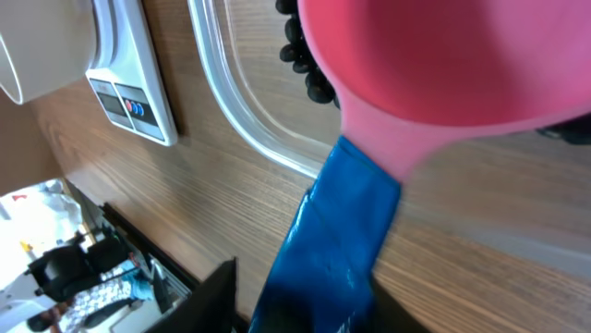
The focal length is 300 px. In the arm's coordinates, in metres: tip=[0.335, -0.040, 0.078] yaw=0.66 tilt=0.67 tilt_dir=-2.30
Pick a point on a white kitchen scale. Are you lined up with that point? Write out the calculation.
White kitchen scale: pixel (124, 77)
Going straight down, the gripper lands at: (400, 162)
Error right in the picture ≈ -0.262 m
Error up in the picture ≈ 0.006 m
Picture right, in the arm's axes = (cos(yaw), sin(yaw)) = (cos(0.66), sin(0.66)) = (0.790, 0.613)
Picture up, in the arm's axes = (-sin(yaw), cos(yaw)) = (-0.613, 0.790)
Move = error right × picture right + error up × picture up = -0.262 × (0.790, 0.613) + 0.006 × (-0.613, 0.790) = (-0.211, -0.156) m
Target = tip + move = (0.335, -0.040) + (-0.211, -0.156) = (0.124, -0.196) m
Length of the move = √((-0.211)² + (-0.156)²) = 0.262 m
Lined up (within 0.02 m)? 0.262 ≥ 0.02, so no
